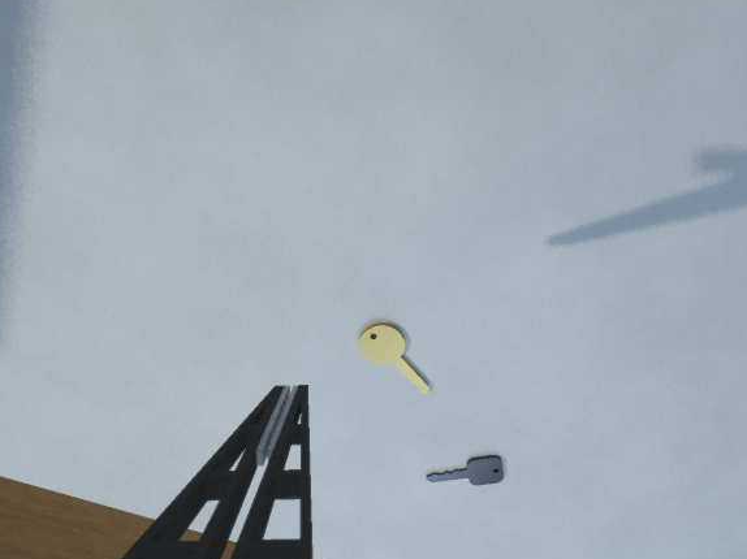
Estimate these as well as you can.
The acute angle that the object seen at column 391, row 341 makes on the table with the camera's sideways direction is 42 degrees.
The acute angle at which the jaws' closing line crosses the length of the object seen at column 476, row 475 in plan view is 11 degrees.
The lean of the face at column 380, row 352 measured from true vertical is 90 degrees.
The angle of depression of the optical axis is 64 degrees.
